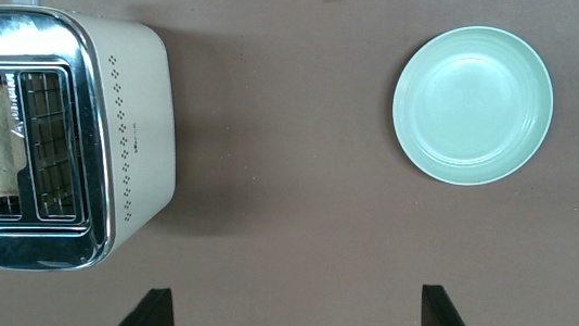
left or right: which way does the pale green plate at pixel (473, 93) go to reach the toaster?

left

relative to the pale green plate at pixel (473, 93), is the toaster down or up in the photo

down

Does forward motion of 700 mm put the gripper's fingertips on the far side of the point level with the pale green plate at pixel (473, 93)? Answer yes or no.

yes

